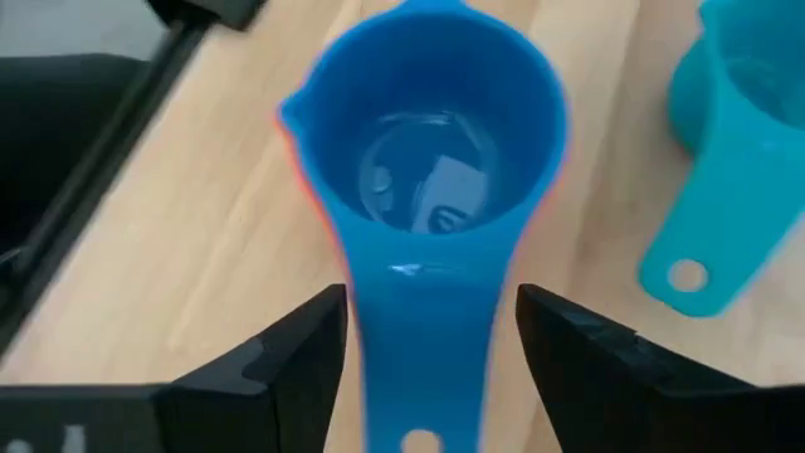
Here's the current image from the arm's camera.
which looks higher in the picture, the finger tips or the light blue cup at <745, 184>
The light blue cup at <745, 184>.
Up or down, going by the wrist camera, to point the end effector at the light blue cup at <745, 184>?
Up.
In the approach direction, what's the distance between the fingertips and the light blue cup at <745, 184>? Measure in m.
0.029 meters.
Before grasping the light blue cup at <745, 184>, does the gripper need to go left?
No.
